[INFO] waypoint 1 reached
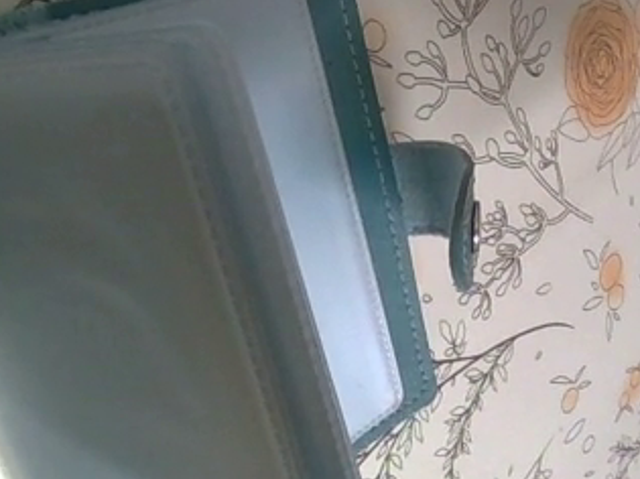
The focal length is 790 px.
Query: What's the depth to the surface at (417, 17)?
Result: 17.5cm
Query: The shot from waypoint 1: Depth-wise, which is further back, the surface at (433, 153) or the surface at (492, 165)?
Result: the surface at (492, 165)
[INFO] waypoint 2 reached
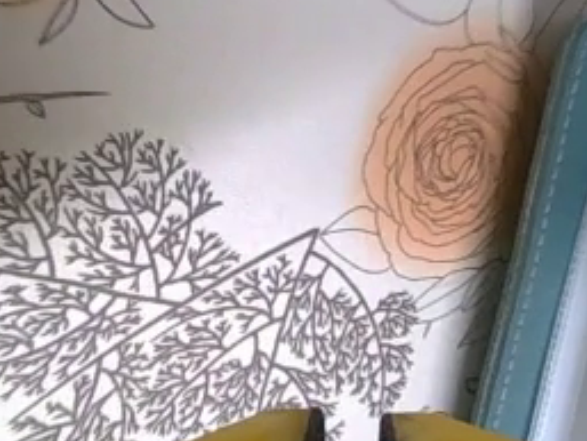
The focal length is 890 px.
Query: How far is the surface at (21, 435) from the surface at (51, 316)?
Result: 1.7cm
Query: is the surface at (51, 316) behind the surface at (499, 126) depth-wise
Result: no
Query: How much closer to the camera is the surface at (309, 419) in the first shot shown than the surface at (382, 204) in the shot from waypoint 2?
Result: 5.5cm
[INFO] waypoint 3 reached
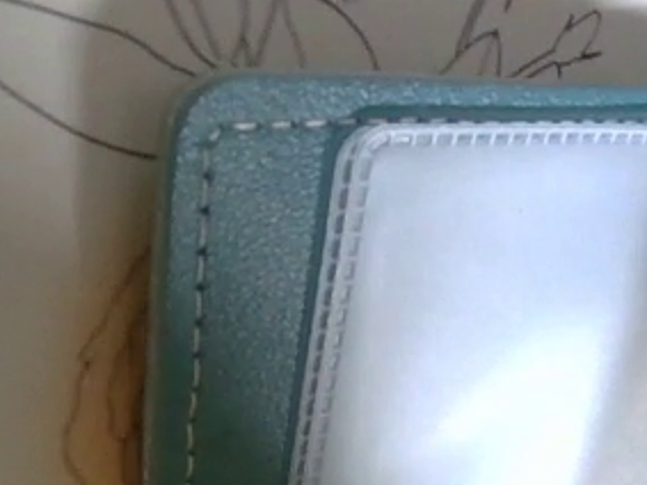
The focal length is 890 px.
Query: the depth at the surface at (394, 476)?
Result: 8.5cm
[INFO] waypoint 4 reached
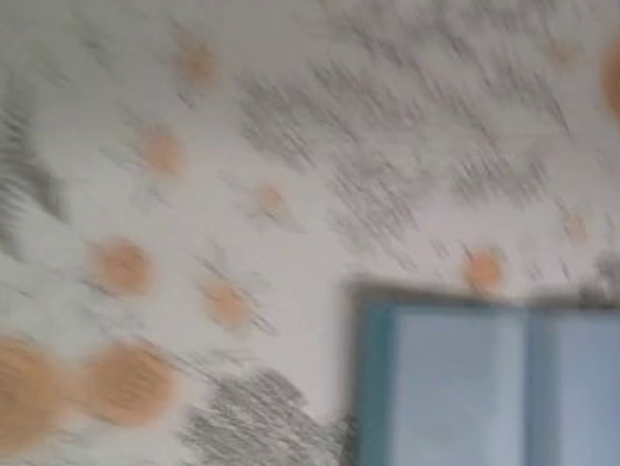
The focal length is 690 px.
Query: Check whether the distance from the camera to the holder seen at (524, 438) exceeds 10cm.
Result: yes
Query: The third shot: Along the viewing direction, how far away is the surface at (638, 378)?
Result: 10.0cm
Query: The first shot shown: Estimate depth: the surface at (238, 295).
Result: 8.2cm
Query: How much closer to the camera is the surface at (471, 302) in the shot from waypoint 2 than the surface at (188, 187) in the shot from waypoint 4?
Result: 9.1cm
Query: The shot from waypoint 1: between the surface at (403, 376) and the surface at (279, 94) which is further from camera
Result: the surface at (403, 376)
